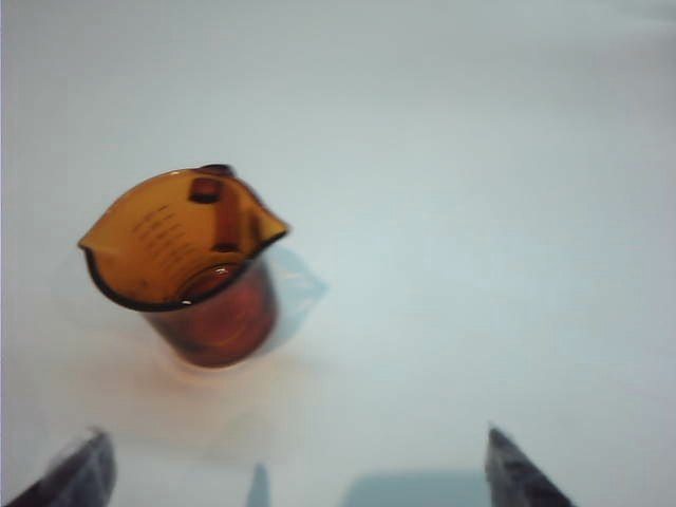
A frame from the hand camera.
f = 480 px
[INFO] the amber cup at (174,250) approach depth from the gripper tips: 4.1 inches
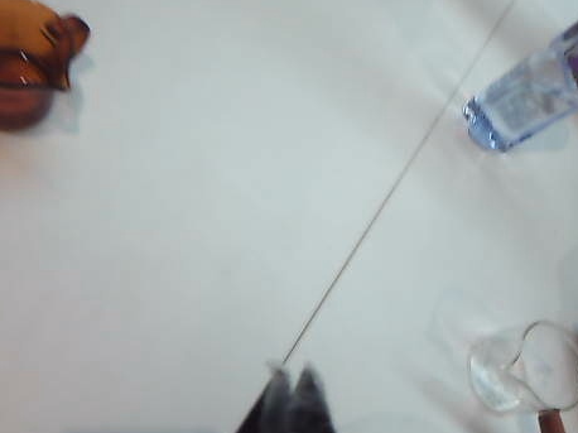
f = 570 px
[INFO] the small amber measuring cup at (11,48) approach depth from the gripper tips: 9.6 inches
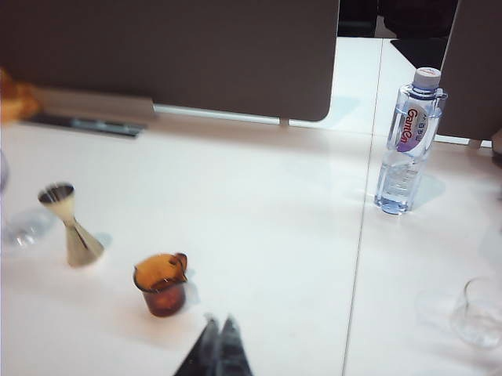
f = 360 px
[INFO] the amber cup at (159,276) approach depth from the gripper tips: 10.6 inches
